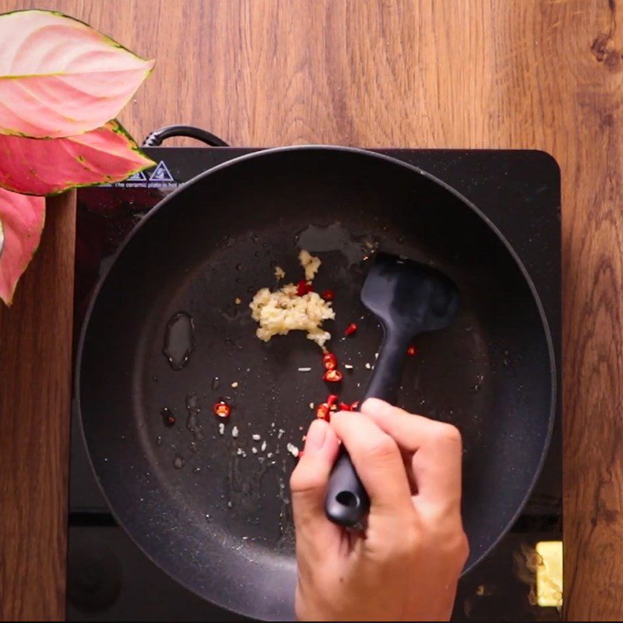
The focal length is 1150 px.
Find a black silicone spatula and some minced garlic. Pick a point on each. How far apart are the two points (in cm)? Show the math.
Black silicone spatula: pixel (399, 321), depth: about 66.9 cm
Minced garlic: pixel (293, 308), depth: about 67.9 cm
Difference in the image plane: about 6.3 cm
Depth difference = 67.9 - 66.9 = 1.0 cm
Straight-line distance = sqrt(difference in the image plane^2 + depth difference^2) = sqrt(6.3^2 + 1.0^2) = 6.4 cm
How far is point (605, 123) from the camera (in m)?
0.703
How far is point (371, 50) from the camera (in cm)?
70.8
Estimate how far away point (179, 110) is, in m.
0.700
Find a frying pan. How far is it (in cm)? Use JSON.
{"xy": [271, 395], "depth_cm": 68.0}
